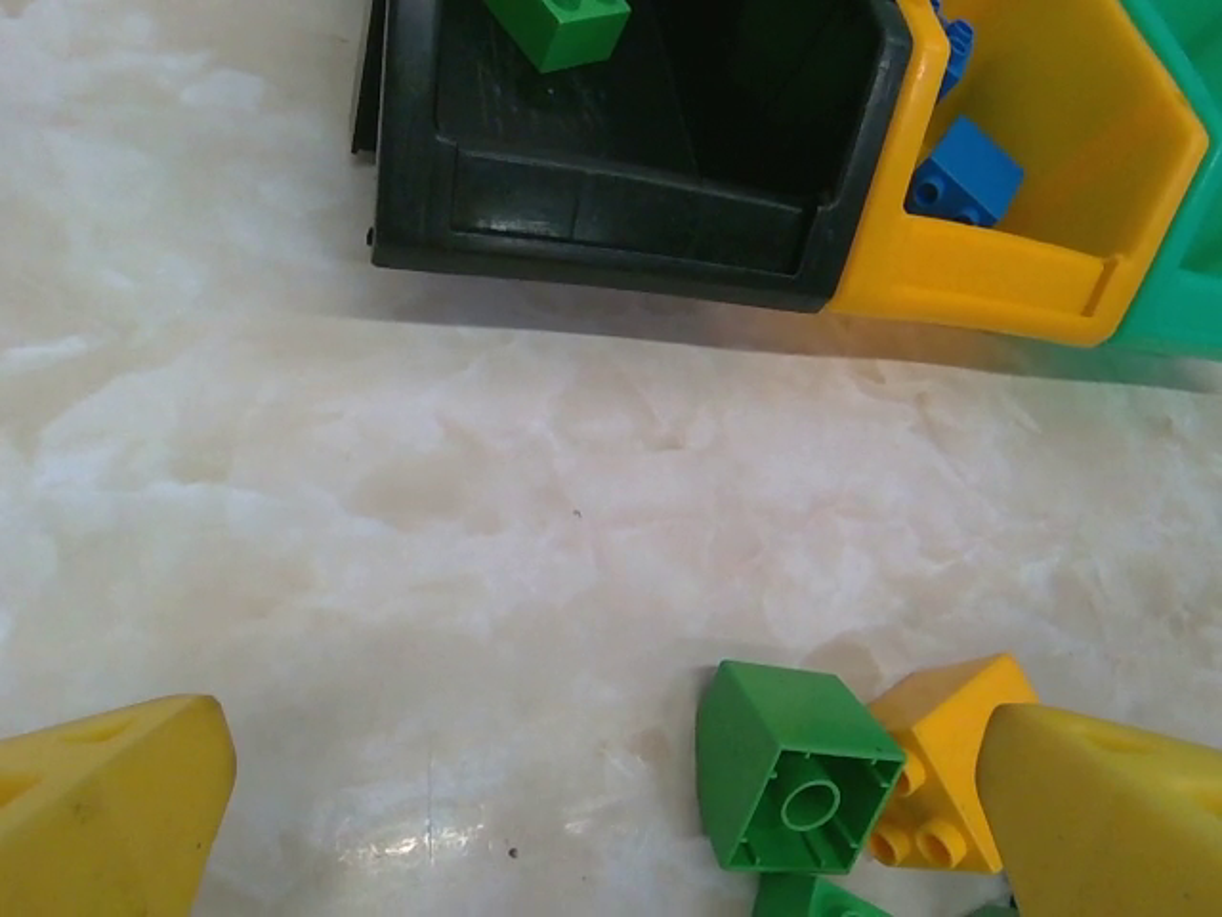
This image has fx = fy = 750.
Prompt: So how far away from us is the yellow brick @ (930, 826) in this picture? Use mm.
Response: Depth: 155 mm.

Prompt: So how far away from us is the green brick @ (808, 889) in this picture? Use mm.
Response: Depth: 148 mm.

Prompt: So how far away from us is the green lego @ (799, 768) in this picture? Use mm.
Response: Depth: 153 mm.

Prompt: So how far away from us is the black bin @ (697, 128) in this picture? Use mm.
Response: Depth: 247 mm.

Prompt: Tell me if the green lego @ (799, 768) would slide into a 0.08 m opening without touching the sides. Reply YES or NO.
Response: YES.

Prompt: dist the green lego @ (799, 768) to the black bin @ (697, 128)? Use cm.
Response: About 19.7 cm, straight-line.

